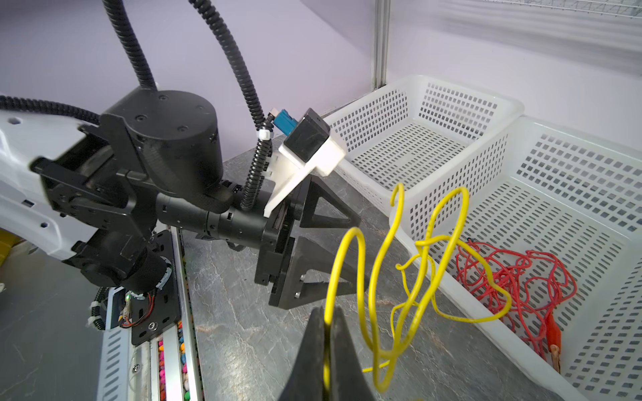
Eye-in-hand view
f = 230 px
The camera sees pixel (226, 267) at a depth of 41.3 cm.
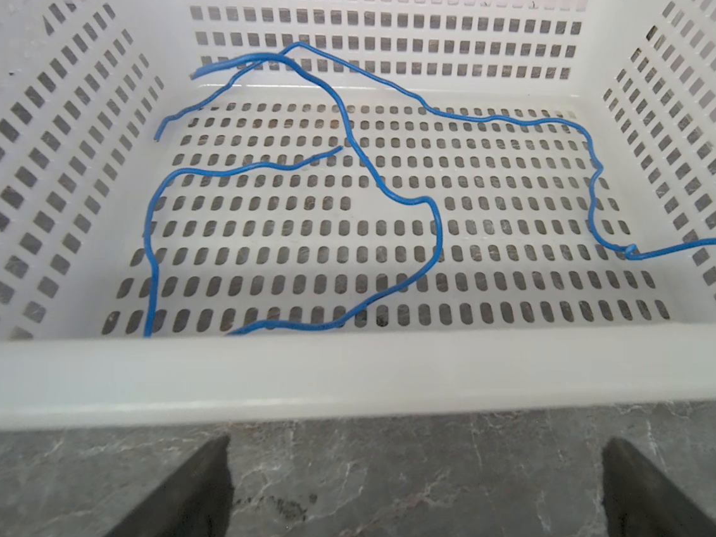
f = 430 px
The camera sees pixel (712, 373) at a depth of 7.2 cm.
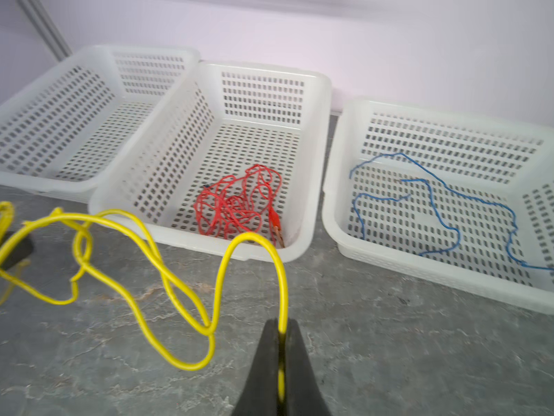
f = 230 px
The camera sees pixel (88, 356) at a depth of 28.7 cm.
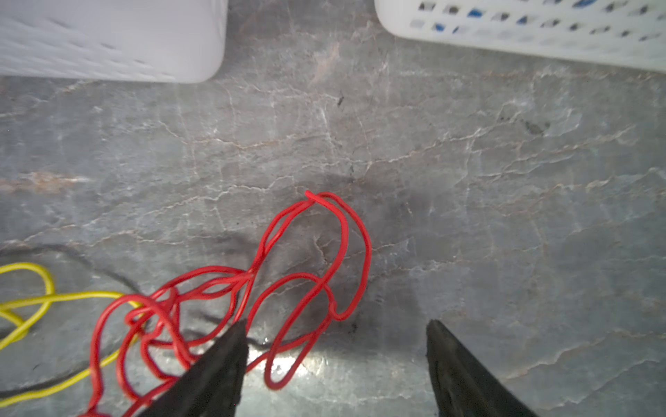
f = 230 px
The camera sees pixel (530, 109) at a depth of 13.0 cm.
